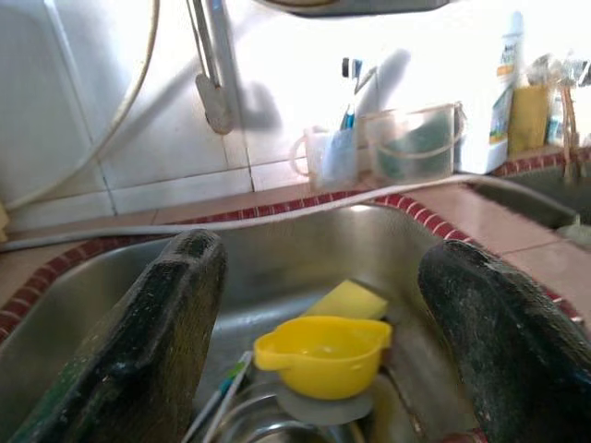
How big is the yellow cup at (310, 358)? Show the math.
Actual span ≈ 11.4 cm
Endpoints: (255, 358), (379, 358)
Span in pixels = 379 - 255 = 124 px
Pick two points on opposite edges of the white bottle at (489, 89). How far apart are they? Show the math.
Actual span ≈ 15.6 cm
Endpoints: (478, 174), (496, 40)
Span in pixels = √((496 - 478)² + (174 - 40)²) = 135 px
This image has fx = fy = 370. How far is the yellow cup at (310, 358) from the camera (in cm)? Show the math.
Depth = focal length · actual span / span in pixels = 370 · 11.4 / 124 = 34.0 cm
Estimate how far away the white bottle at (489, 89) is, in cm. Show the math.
Depth = focal length · actual span / span in pixels = 370 · 15.6 / 135 = 42.8 cm
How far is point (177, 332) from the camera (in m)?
0.064
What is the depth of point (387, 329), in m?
0.387
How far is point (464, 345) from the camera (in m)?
0.082
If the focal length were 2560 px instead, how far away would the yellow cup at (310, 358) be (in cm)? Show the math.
Depth = focal length · actual span / span in pixels = 2560 · 11.4 / 124 = 235.4 cm
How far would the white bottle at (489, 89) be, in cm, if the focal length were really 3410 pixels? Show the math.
Depth = focal length · actual span / span in pixels = 3410 · 15.6 / 135 = 394.0 cm
